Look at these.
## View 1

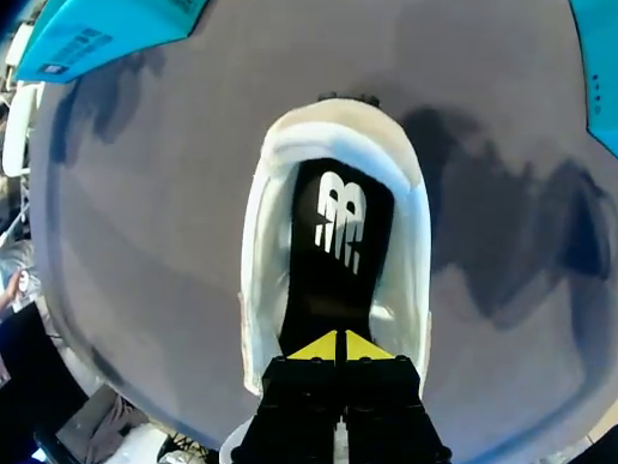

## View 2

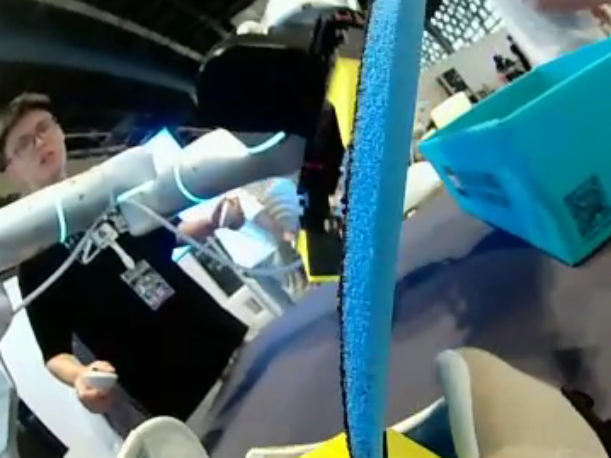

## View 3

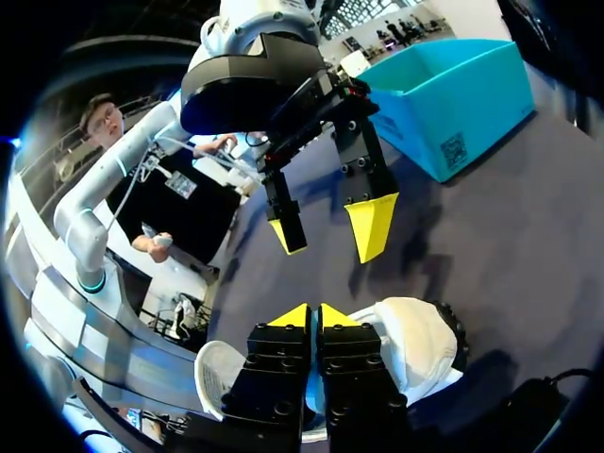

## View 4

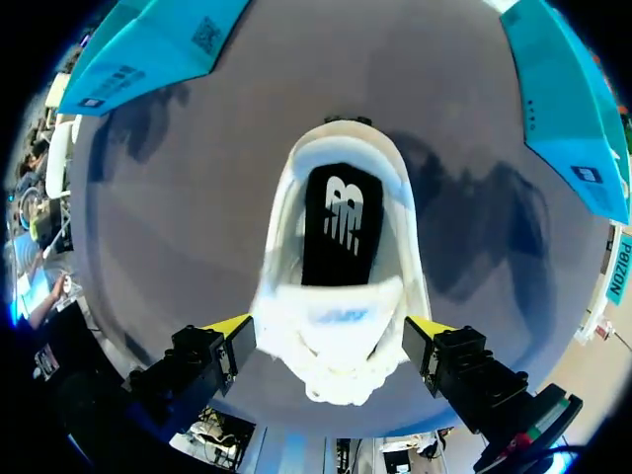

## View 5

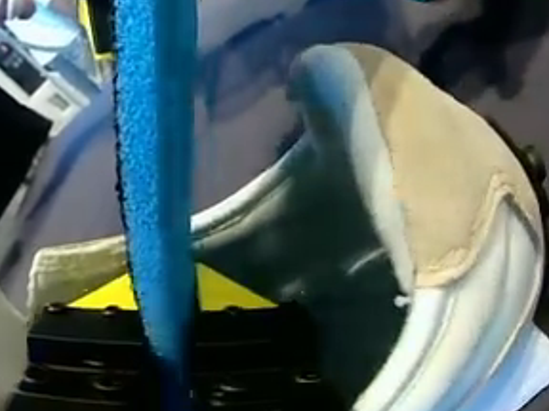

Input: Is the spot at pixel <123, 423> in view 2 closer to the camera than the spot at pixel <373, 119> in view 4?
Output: no
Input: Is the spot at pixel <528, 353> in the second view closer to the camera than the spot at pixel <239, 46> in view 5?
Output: yes
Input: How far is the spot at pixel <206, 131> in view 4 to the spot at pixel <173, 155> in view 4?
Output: approximately 0.058 m
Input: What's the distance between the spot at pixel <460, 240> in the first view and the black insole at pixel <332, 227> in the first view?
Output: approximately 0.111 m
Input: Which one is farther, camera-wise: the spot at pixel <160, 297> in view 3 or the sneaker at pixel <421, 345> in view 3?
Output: the spot at pixel <160, 297> in view 3
